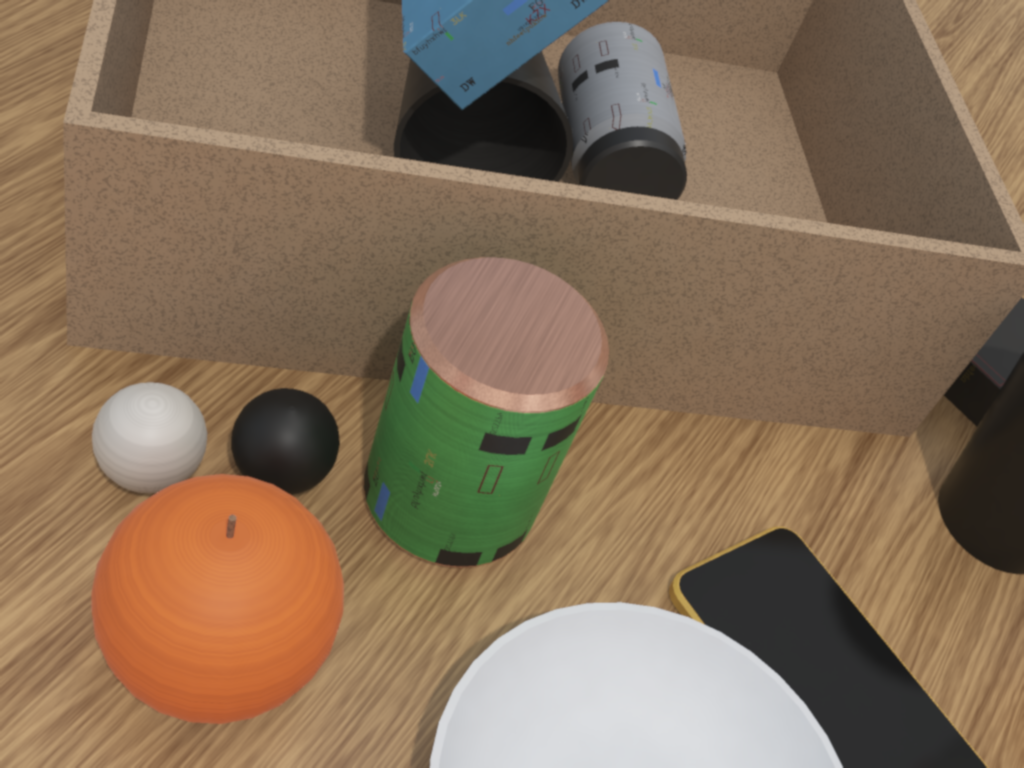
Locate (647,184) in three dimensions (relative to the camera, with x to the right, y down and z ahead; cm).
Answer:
(7.0, -10.3, 64.4)

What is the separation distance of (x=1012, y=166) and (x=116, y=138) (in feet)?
1.943

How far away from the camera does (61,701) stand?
17.04 inches

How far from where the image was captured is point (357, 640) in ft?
1.562

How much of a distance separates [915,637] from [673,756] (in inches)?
5.43

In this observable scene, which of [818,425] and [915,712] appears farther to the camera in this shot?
[818,425]

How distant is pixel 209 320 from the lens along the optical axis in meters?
0.525

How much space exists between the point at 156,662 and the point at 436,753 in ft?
0.319

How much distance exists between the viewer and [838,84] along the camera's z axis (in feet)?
2.368

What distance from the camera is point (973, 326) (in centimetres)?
56.3

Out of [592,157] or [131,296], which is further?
[592,157]

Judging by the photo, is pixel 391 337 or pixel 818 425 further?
pixel 818 425

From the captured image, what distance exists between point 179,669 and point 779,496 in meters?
0.295

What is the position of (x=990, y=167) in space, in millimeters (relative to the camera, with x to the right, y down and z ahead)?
(220, -100, 577)

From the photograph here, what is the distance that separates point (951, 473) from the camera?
0.593 meters

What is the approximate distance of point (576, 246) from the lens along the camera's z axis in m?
0.507

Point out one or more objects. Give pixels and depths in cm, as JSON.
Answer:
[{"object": "jar", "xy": [622, 112], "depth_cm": 63.5}, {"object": "can", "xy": [481, 409], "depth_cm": 43.0}]

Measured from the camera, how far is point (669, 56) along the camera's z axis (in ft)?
2.581
